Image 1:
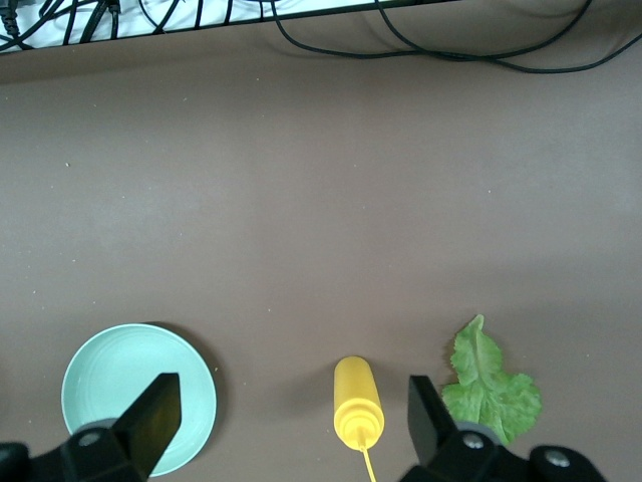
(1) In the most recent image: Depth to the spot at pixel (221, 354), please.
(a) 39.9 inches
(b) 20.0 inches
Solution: (b) 20.0 inches
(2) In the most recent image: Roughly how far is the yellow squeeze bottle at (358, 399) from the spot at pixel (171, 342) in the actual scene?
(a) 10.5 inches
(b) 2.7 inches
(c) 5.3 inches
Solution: (a) 10.5 inches
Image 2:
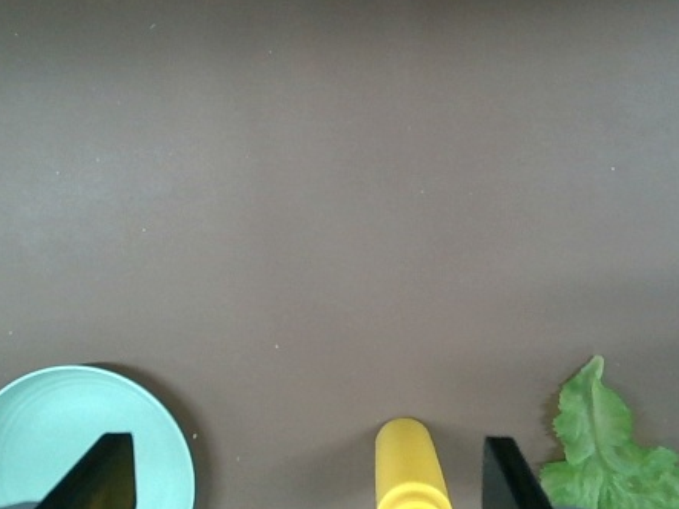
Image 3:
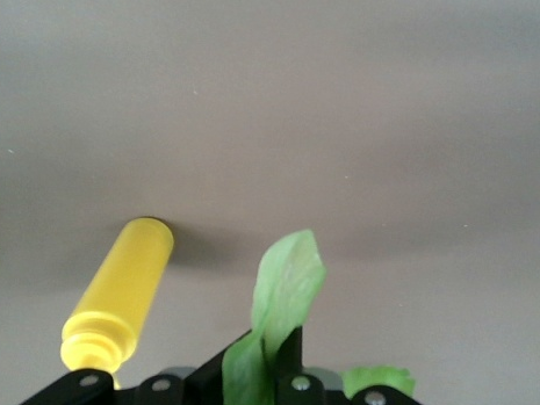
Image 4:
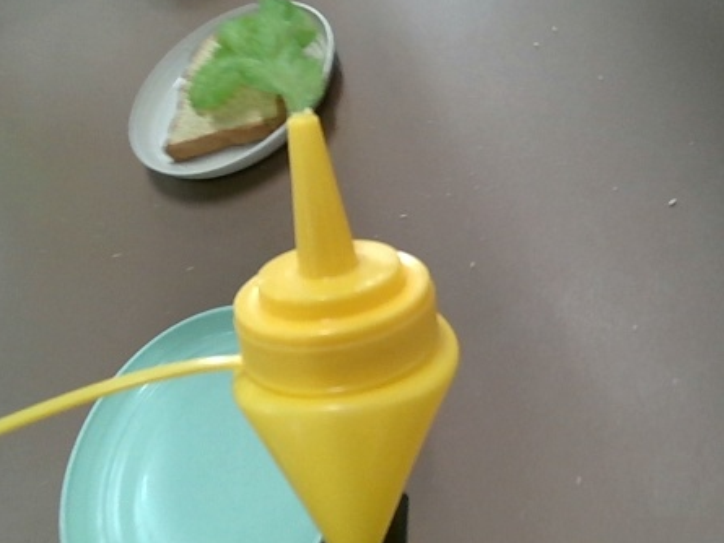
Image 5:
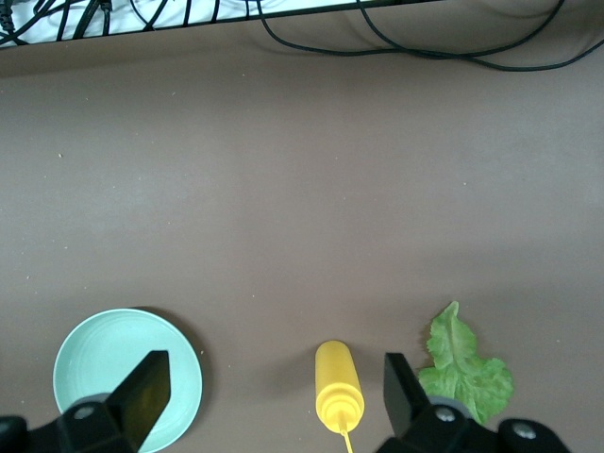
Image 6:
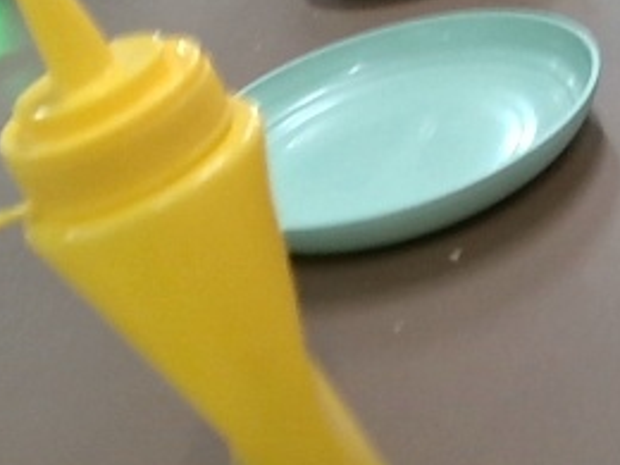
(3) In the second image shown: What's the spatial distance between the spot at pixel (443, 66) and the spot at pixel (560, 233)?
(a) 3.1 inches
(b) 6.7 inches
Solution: (b) 6.7 inches
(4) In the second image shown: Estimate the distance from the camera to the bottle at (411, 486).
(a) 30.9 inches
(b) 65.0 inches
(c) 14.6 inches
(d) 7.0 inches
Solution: (c) 14.6 inches
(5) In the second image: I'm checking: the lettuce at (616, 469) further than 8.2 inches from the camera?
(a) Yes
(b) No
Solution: (a) Yes
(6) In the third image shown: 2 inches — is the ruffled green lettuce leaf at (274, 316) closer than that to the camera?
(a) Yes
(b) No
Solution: (b) No
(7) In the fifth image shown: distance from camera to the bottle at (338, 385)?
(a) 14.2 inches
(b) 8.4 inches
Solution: (a) 14.2 inches
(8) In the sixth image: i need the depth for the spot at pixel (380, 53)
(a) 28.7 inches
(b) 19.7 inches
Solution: (b) 19.7 inches
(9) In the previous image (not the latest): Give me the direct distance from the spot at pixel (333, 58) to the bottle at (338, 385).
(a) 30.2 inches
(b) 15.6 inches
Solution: (b) 15.6 inches
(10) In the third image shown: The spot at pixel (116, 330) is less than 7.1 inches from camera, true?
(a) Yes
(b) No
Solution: (b) No
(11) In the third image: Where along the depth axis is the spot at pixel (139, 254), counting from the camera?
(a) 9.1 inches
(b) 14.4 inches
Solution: (b) 14.4 inches
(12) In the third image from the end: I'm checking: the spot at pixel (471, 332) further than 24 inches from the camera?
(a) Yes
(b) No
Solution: (b) No
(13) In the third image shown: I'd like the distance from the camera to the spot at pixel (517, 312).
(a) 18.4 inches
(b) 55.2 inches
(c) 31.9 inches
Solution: (a) 18.4 inches
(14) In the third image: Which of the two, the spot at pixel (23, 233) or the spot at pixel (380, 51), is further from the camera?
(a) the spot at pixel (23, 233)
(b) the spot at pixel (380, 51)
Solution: (a) the spot at pixel (23, 233)
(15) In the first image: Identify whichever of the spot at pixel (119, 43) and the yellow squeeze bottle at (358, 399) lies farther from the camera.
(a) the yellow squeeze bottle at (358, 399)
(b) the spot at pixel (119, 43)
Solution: (b) the spot at pixel (119, 43)
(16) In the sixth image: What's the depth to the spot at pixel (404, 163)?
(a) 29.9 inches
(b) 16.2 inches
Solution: (b) 16.2 inches
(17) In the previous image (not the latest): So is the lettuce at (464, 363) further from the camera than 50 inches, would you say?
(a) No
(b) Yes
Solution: (a) No
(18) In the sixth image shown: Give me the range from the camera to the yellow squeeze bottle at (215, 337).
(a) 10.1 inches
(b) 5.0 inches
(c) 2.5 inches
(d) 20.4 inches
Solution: (b) 5.0 inches
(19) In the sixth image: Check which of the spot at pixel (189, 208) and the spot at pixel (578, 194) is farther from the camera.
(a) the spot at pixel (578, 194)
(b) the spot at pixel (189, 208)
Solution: (a) the spot at pixel (578, 194)
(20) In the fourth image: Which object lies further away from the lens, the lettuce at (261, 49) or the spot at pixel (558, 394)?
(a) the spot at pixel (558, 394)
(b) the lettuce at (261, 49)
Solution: (b) the lettuce at (261, 49)
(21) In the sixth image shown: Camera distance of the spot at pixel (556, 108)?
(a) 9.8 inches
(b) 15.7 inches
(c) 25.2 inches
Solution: (b) 15.7 inches
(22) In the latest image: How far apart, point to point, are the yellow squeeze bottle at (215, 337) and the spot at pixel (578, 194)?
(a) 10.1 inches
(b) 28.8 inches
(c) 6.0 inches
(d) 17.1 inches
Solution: (a) 10.1 inches
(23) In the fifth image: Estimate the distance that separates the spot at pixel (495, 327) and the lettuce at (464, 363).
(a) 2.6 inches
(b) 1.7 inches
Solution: (a) 2.6 inches
